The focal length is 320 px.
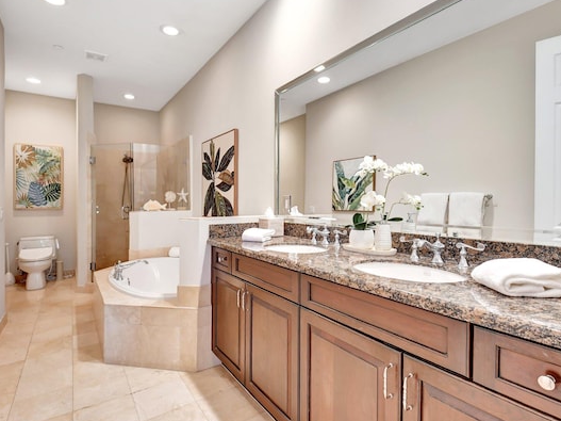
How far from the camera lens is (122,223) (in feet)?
13.1

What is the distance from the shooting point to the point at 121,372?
2.09 m

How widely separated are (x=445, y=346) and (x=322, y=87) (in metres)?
1.66

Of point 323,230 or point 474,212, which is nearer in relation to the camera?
point 474,212

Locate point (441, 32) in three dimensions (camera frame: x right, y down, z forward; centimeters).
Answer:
(71, -79, 143)

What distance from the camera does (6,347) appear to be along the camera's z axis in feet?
7.80

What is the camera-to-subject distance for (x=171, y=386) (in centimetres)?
196

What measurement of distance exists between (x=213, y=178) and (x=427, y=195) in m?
2.41

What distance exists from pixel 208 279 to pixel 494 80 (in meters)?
1.88

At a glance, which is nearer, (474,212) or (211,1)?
(474,212)

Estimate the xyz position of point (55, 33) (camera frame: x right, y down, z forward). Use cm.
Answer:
(-213, -167, 292)

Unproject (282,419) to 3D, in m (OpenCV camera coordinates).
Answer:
(0.01, 0.96, 1.45)

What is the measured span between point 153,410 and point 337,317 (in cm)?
130

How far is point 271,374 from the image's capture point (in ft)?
5.01

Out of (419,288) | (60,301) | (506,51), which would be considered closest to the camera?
(419,288)

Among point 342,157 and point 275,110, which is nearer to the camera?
point 342,157

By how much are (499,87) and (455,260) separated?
0.70 metres

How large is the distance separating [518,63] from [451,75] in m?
0.25

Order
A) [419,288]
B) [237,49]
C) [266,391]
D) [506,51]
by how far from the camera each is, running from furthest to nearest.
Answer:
1. [237,49]
2. [266,391]
3. [506,51]
4. [419,288]

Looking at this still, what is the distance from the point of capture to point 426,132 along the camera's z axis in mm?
1478

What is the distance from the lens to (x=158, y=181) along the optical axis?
13.8ft

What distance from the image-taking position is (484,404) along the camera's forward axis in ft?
2.47

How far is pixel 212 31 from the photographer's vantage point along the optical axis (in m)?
2.91
